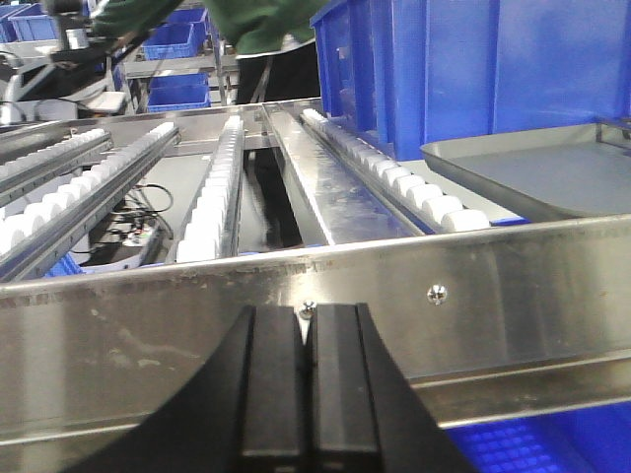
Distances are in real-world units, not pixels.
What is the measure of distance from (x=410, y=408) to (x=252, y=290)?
0.451 feet

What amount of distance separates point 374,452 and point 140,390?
16.6cm

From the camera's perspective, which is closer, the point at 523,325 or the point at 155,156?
the point at 523,325

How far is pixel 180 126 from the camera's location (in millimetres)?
1108

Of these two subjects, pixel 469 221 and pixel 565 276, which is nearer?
pixel 565 276

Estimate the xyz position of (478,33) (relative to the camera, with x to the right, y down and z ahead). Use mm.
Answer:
(153, -161, 432)

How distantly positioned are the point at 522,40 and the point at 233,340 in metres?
0.439

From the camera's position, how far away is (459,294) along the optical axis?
0.215 m

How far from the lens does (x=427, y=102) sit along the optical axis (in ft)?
1.457

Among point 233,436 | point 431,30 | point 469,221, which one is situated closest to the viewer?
point 233,436

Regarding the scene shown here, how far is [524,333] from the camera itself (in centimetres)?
22.6

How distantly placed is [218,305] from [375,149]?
37.0 cm

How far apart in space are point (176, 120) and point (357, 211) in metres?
0.845

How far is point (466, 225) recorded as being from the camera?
295 mm

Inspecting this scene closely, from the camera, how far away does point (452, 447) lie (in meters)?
0.070

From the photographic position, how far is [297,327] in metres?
0.102

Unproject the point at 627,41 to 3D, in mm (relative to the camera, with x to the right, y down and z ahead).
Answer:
(297, -160, 450)

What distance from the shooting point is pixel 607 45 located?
1.476ft

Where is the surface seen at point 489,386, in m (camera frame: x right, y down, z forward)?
(0.088, 0.082, 0.234)

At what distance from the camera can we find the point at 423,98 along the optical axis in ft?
1.456

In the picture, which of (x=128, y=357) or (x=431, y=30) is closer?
(x=128, y=357)

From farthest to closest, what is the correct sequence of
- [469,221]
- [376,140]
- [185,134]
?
[185,134]
[376,140]
[469,221]
